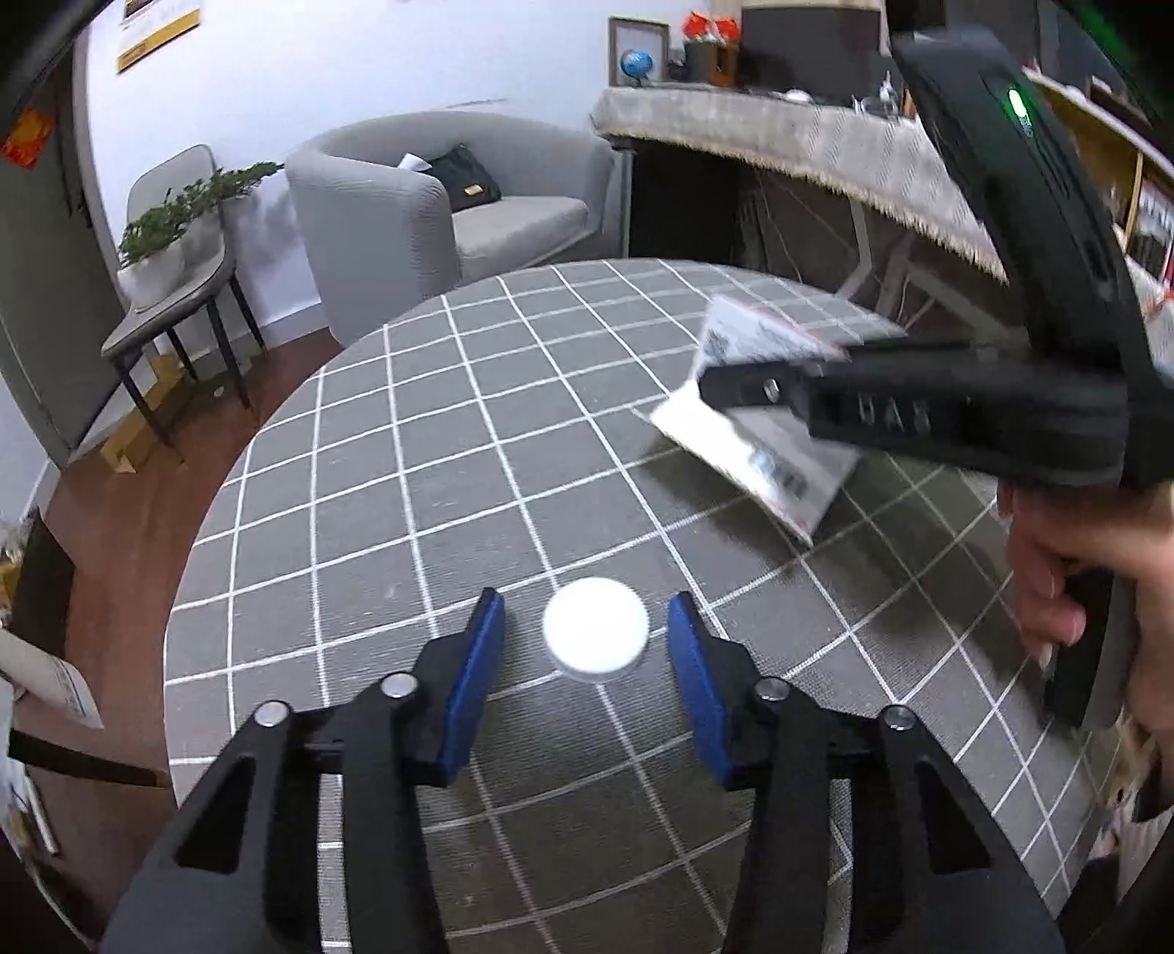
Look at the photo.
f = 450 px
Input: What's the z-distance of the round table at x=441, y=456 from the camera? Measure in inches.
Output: The round table sits about 7 in away.
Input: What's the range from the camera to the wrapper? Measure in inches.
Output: Maybe 6 in.
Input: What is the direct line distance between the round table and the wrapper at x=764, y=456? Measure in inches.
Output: Close to 5 in.
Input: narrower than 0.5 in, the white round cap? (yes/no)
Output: No.
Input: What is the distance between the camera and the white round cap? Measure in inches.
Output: Looks like 5 in.
